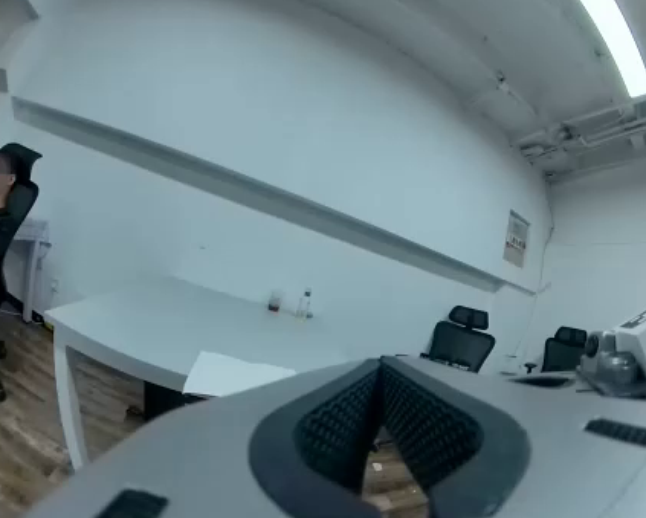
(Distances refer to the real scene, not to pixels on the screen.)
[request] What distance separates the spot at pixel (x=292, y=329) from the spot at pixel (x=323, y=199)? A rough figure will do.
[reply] Roughly 79 cm
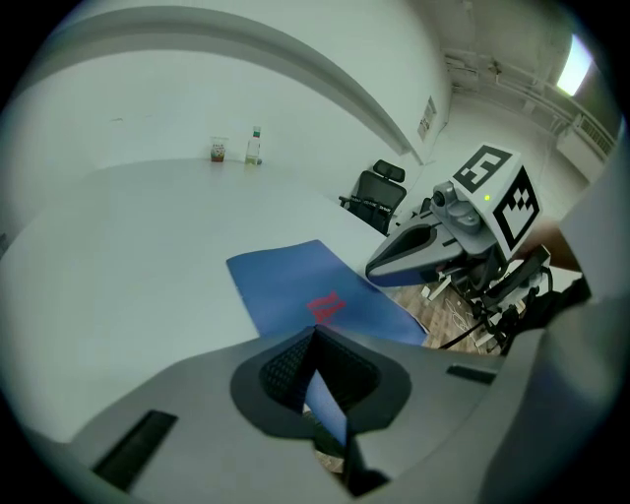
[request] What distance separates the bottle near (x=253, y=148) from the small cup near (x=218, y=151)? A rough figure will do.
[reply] Roughly 17 cm
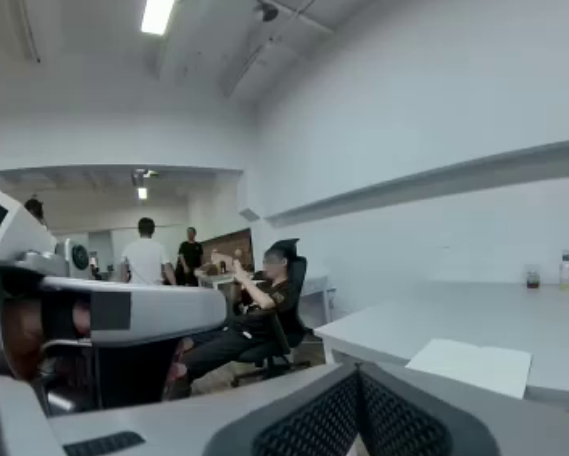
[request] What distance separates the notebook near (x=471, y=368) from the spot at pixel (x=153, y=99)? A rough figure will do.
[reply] Roughly 352 cm
